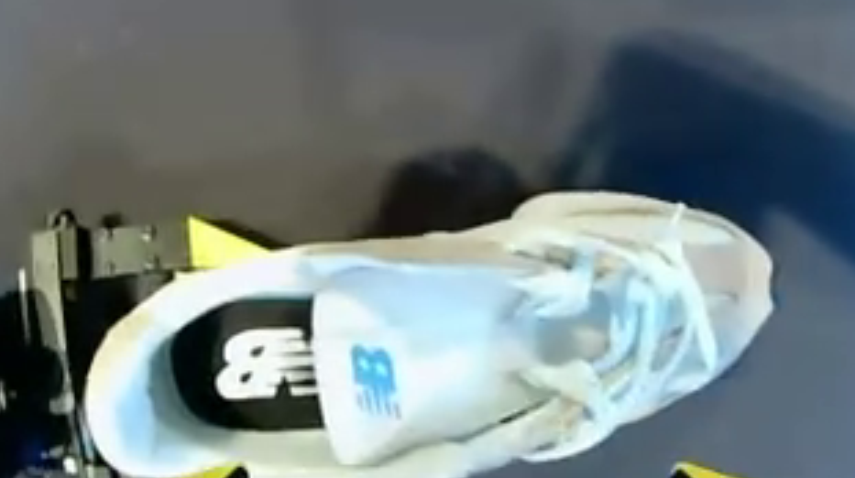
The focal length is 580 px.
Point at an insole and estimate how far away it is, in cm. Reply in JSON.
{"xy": [243, 358], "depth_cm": 22.6}
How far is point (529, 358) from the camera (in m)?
0.20
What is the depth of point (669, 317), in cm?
20.6
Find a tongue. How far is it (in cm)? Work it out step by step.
Position in the image: (419, 355)
Endpoints: (318, 373), (536, 342)
Apparent size = √((536 - 318)² + (373 - 342)²) = 220 px
True size ≈ 7.4 cm
Distance = focal length · true size / apparent size = 580 · 7.4 / 220 = 19.5 cm
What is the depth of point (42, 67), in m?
0.24
